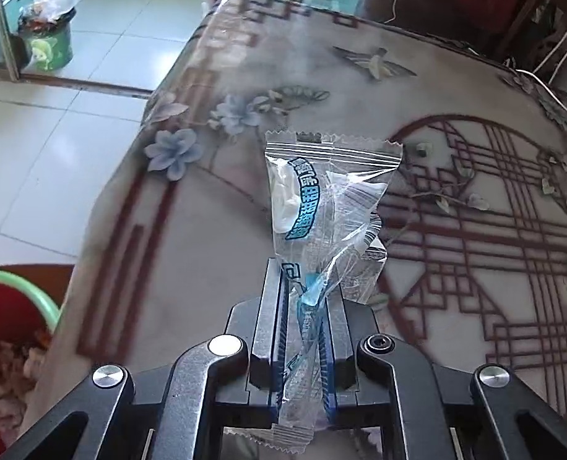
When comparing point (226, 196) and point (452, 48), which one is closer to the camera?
point (226, 196)

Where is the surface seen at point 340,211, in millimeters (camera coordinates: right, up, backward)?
(18, 6, -121)

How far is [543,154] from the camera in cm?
48.2

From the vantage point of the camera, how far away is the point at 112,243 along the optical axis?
301mm

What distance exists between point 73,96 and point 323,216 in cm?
159.5

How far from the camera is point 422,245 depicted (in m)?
0.36

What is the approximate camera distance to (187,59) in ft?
1.44

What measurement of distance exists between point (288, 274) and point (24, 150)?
146.2cm

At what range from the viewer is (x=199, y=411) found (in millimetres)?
64

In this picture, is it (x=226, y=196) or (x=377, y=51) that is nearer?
(x=226, y=196)

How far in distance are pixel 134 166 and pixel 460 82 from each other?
50.5 centimetres

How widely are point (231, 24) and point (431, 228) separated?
1.313 ft

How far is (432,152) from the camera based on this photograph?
1.418ft

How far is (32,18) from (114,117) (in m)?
0.62

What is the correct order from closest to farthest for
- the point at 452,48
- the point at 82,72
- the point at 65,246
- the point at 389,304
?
the point at 389,304 < the point at 452,48 < the point at 65,246 < the point at 82,72

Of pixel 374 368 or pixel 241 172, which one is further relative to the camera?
pixel 241 172

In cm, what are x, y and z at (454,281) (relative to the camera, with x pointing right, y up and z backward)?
(16.3, -5.4, -34.1)

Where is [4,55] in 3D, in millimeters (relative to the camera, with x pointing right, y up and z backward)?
(-1259, 708, -1218)

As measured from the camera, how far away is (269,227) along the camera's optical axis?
33.8 centimetres

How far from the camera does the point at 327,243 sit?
116 millimetres

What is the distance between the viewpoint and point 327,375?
0.256 feet

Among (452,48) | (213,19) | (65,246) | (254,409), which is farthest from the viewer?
(65,246)

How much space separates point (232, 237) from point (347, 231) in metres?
0.22
